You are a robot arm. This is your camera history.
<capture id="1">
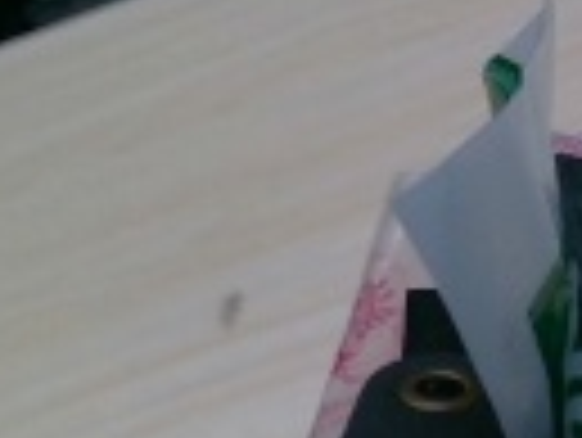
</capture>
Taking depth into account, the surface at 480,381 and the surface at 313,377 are 225 mm apart.
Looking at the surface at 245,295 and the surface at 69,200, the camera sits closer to the surface at 245,295.
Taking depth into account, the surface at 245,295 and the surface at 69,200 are 98 mm apart.
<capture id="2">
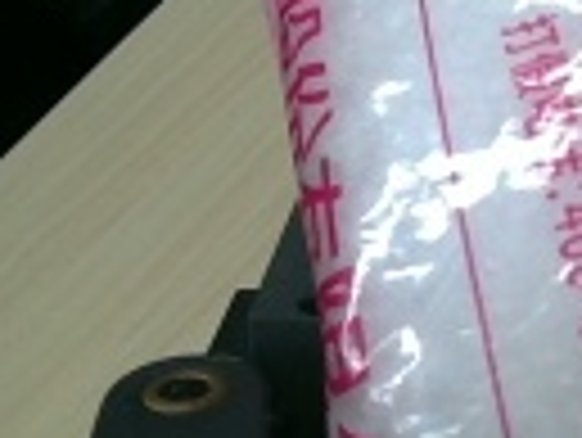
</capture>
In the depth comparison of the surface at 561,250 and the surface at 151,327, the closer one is the surface at 561,250.
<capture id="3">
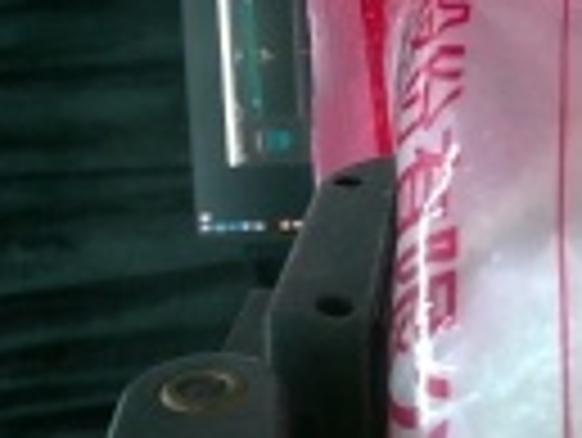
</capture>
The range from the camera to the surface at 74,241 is 2556 mm.
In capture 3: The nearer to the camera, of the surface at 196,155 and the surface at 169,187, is the surface at 196,155.
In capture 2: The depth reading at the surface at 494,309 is 75 mm.
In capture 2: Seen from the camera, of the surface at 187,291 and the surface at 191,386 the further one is the surface at 187,291.
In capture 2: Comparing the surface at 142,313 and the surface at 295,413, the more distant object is the surface at 142,313.
